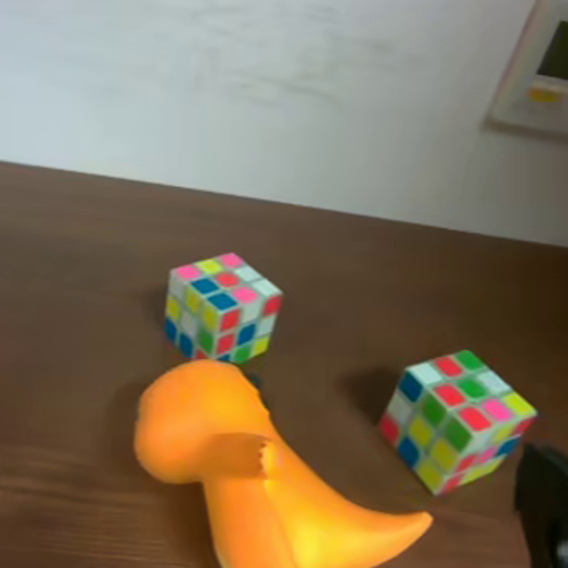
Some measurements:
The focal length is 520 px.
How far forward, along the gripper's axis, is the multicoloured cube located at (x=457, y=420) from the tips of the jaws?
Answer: around 6.2 inches
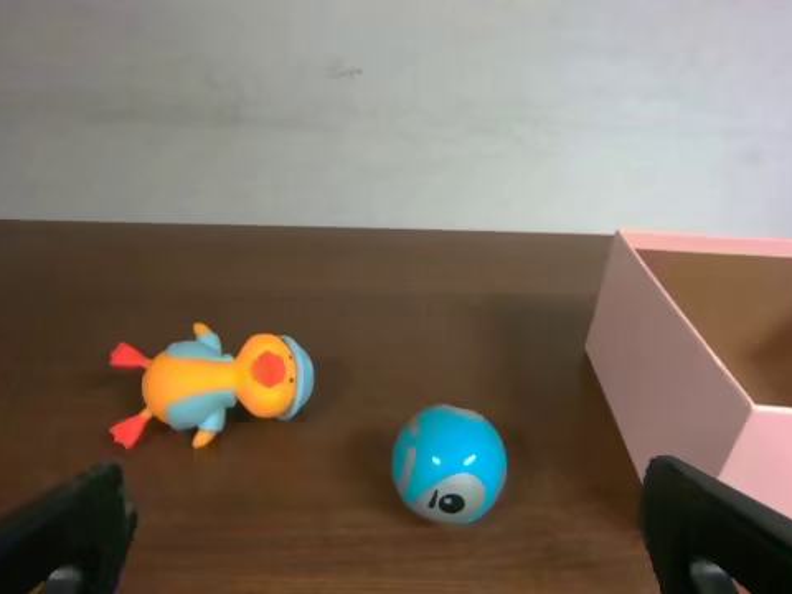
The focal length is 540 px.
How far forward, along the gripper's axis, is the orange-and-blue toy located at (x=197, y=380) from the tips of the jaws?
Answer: around 7.4 inches
